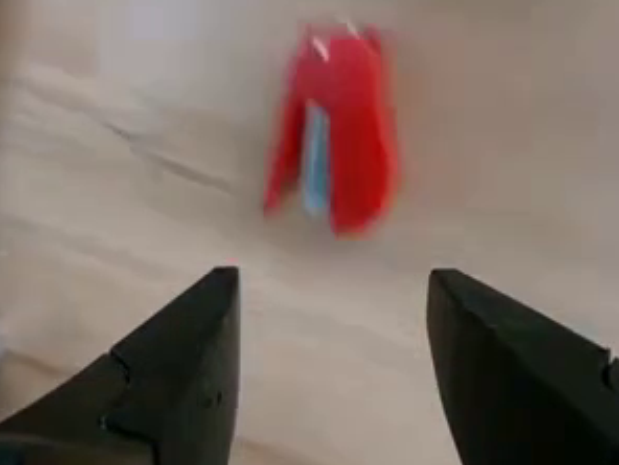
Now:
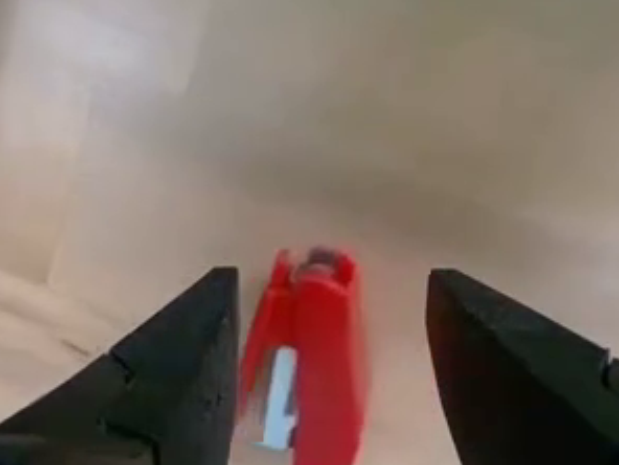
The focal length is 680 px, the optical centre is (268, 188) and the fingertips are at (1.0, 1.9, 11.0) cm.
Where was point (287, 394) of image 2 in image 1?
[322, 154]
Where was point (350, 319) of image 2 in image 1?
[376, 84]
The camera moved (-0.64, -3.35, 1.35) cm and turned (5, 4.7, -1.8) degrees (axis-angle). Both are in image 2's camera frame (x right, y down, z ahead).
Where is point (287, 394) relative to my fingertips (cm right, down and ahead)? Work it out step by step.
Match in image 1: (322, 154)
Lens distortion: small
With the camera's turn undone = (322, 154) rotated by (-5, -4.7, 1.8) degrees = (266, 214)
Parallax in y = 214 - 394 = -180 px
Pixels from centre = 214 - 188 = 26 px
Depth = (focal length * move down - pixels from centre * move ahead) / parallax = (680 * (-3.35) - 26 * 1.35) / (-180) = (-2278 - 35.1) / (-180) = -2313.1 / (-180) = 12.9 cm
Right of the camera = (x - centre x) * depth / focal length = (287 - 268) * 12.9 / 680 = 0.4 cm
Down from the camera = (y - centre y) * depth / focal length = (394 - 188) * 12.9 / 680 = 3.9 cm
Offset = (right, down, depth) - fingertips = (0.4, 3.9, 12.9) - (1.0, 1.9, 11.0) = (-0.6, 2.0, 1.9) cm
Is that point where the fingertips would close? no
